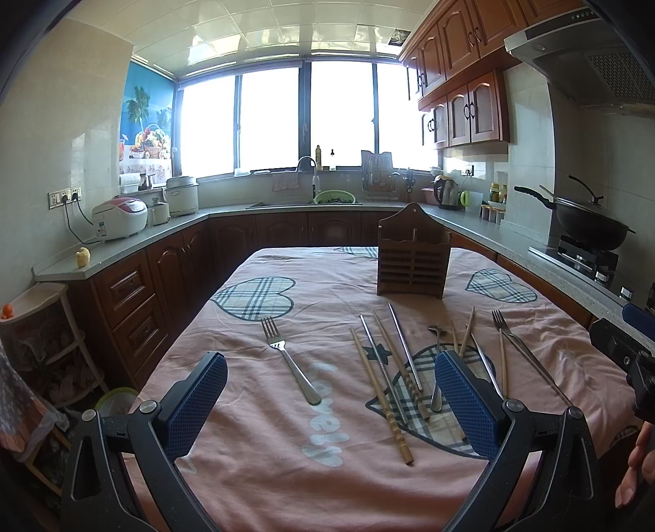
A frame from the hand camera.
**Is point x=287, y=377 located more distant from the camera compared to point x=174, y=289? Write 1 for yes and 0 for no.**
0

**For my depth test, please say which of point x=287, y=315 and point x=180, y=116 is the farther object. Reply in plain English.**
I think point x=180, y=116.

**Which is further into the scene, point x=312, y=221 or point x=488, y=297? Reply in plain English.**
I think point x=312, y=221.

**Checking: how far is point x=312, y=221 from point x=488, y=297? Roughly is fine. Reply in plain English.**
1.4m

